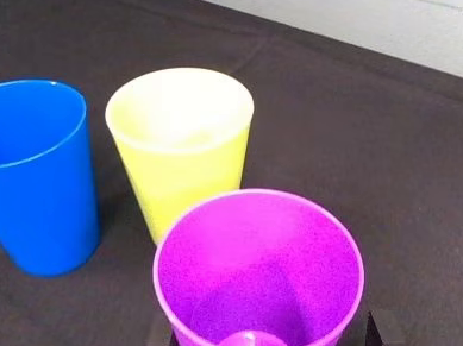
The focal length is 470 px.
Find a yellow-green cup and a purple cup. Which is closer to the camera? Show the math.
Yellow-green cup: pixel (179, 123), depth: about 24.0 cm
Purple cup: pixel (260, 274), depth: about 19.0 cm
Compare the depths: 19.0 < 24.0
Answer: purple cup
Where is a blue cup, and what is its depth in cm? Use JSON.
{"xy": [8, 143], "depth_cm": 23.0}
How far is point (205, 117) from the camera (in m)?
0.237
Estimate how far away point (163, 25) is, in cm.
44.9
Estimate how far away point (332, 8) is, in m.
0.699
